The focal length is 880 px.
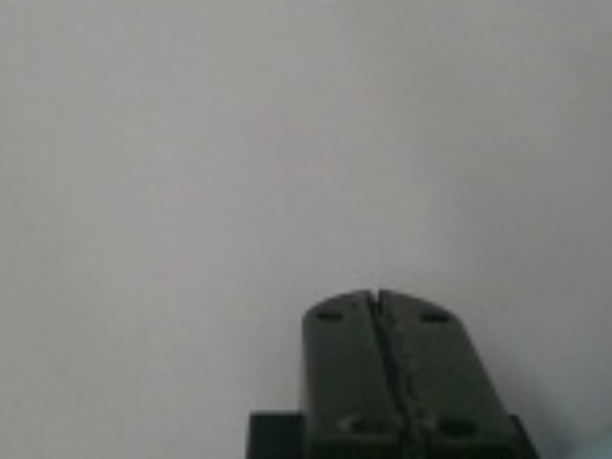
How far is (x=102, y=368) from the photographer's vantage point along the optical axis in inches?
4.66

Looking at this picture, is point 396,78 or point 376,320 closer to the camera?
point 376,320

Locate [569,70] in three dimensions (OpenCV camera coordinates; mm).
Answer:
(37, -22, 127)

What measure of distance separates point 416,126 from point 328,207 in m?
0.02

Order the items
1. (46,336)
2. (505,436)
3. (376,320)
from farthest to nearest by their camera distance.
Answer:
(46,336)
(376,320)
(505,436)

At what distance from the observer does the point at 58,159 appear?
127 millimetres

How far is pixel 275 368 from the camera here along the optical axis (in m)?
0.12

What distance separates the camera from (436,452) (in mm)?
71

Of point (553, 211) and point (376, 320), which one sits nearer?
point (376, 320)

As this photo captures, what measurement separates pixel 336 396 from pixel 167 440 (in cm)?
4.5

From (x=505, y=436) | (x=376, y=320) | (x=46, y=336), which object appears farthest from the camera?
(x=46, y=336)

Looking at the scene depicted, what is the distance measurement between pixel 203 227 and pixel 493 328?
42 millimetres

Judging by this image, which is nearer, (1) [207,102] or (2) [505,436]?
(2) [505,436]

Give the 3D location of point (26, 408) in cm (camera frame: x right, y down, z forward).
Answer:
(-3.8, 2.5, 11.7)

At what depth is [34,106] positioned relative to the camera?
130mm

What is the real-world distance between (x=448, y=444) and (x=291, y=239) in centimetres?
5.6

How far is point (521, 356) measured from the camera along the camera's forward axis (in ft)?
0.38

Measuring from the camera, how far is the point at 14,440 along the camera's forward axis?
11.6cm

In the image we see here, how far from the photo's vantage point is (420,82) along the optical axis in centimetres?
12.8

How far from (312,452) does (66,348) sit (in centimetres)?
5.7

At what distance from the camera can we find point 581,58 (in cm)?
12.7

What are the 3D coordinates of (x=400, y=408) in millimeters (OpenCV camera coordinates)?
(8, 16, 77)
